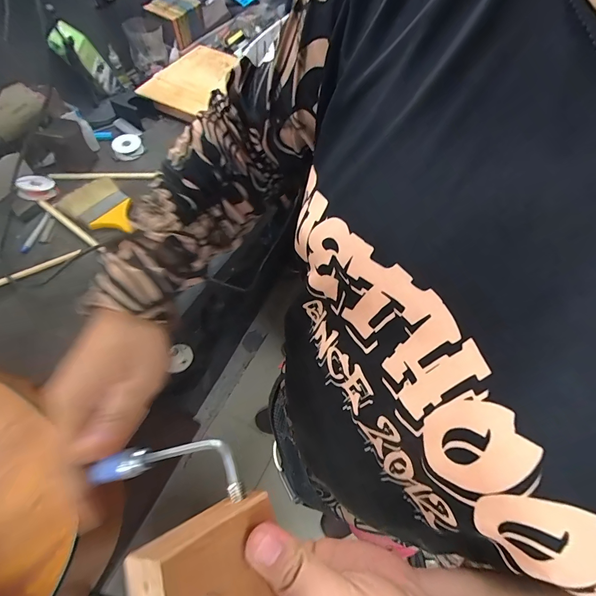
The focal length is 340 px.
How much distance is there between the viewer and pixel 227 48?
0.986 meters

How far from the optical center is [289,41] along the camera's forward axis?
24.7cm

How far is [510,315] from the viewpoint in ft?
0.474

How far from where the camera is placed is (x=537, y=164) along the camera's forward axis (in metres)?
0.129

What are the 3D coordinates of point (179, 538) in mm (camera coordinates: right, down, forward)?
(-53, 107, 151)

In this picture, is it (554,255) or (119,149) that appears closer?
(554,255)

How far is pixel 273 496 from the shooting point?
0.981m

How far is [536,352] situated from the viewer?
5.39 inches

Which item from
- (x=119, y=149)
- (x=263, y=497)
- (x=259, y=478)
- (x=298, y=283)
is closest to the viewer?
(x=263, y=497)

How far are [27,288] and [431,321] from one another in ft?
2.182

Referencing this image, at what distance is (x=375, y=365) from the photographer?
8.90 inches

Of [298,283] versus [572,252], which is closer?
[572,252]

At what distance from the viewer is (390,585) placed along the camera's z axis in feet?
0.553

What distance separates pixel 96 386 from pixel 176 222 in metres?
0.141

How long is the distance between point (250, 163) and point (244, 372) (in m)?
1.082

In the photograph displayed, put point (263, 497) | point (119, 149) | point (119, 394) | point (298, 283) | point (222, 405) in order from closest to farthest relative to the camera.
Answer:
point (263, 497)
point (119, 394)
point (119, 149)
point (222, 405)
point (298, 283)

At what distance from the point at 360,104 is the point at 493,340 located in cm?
14.1

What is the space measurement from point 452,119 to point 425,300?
8.6cm

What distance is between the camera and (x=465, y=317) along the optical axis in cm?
16.4

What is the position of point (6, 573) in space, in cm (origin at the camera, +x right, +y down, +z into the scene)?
(-27.9, 26.4, 32.4)

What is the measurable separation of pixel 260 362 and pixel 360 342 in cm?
114.0

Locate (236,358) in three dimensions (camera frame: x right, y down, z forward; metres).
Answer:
(-0.237, 0.235, 1.312)

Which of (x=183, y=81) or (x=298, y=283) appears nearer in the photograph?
(x=183, y=81)
